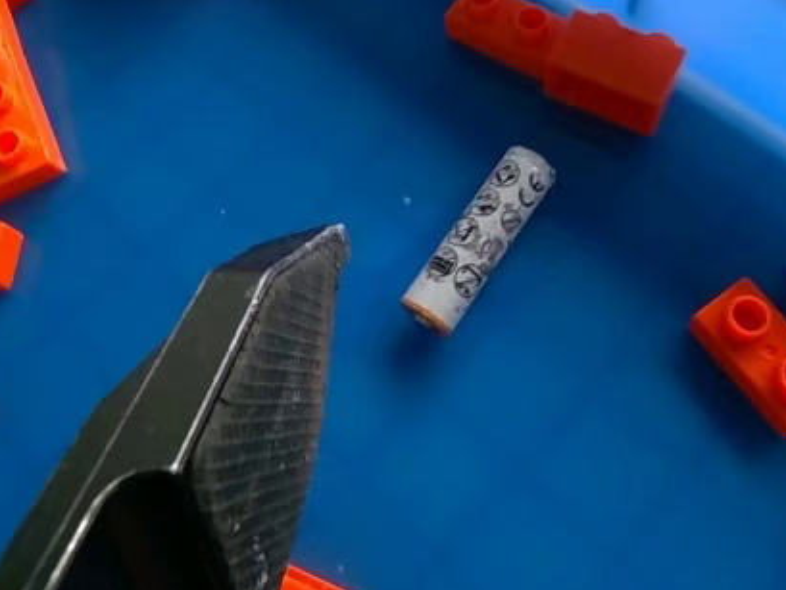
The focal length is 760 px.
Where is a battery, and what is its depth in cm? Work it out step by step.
Pixel: (494, 218)
Endpoints: (422, 321), (538, 153)
Apparent size = sqrt((538 - 422)**2 + (321 - 153)**2) = 204 px
Actual size ~ 4.7 cm
Distance from the camera = focal length * actual size / apparent size = 760 * 4.7 / 204 = 17.5 cm
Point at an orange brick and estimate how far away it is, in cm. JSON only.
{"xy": [740, 327], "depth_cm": 15.2}
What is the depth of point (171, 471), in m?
0.06
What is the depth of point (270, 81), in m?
0.20
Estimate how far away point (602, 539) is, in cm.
14.9
